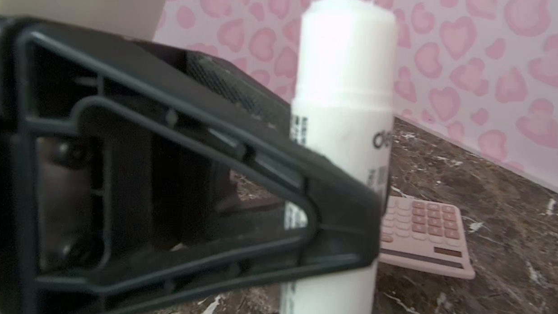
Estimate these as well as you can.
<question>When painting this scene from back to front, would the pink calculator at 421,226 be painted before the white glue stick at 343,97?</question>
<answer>yes</answer>
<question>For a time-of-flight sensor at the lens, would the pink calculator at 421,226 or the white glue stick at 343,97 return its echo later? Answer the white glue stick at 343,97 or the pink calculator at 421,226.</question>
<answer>the pink calculator</answer>
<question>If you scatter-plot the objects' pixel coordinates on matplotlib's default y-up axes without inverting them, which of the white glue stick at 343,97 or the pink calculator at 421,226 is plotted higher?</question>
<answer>the pink calculator</answer>
